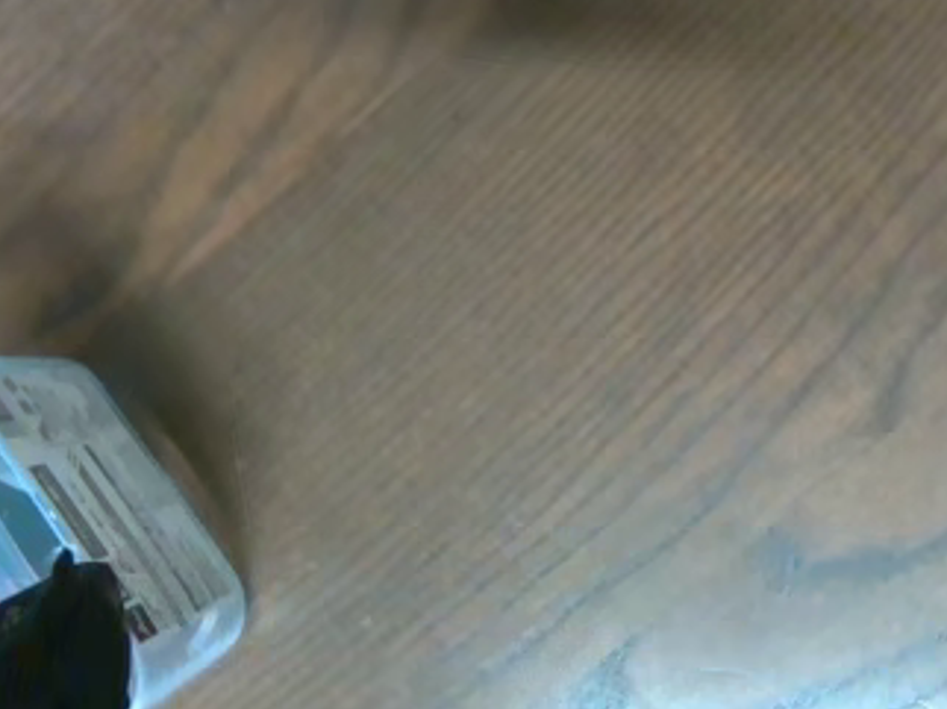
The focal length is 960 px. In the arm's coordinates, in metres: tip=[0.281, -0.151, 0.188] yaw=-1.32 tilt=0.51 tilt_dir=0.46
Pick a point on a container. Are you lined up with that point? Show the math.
Container: pixel (7, 436)
Where the gripper would land: (677, 462)
Gap right in the picture ≈ -0.168 m
Gap up in the picture ≈ 0.010 m
Picture right, in the arm's axes = (cos(yaw), sin(yaw)) = (cos(-1.32), sin(-1.32)) = (0.248, -0.969)
Picture up, in the arm's axes = (-sin(yaw), cos(yaw)) = (0.969, 0.248)
Move = gap right × picture right + gap up × picture up = -0.168 × (0.248, -0.969) + 0.010 × (0.969, 0.248) = (-0.032, 0.165) m
Target = tip + move = (0.281, -0.151) + (-0.032, 0.165) = (0.249, 0.014) m
Distance to move = √((-0.032)² + 0.165²) = 0.168 m
Lined up (within 0.02 m)? 0.168 ≥ 0.02, so no
